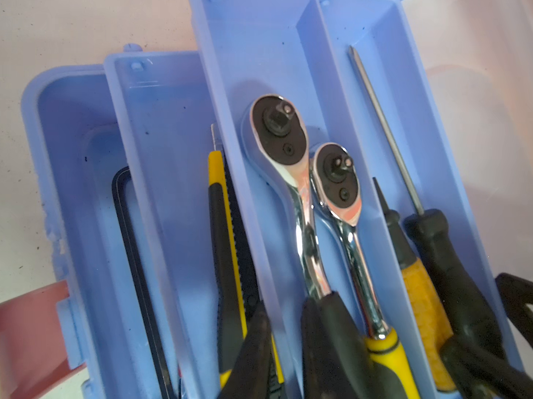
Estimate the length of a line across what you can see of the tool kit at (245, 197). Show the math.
True size ≈ 22.1 cm
Opposite edges: (47, 232), (454, 162)
Apparent size = sqrt((454 - 47)^2 + (232 - 162)^2) = 413 px
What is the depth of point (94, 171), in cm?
19.3
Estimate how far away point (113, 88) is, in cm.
11.0
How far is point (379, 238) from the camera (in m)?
0.115
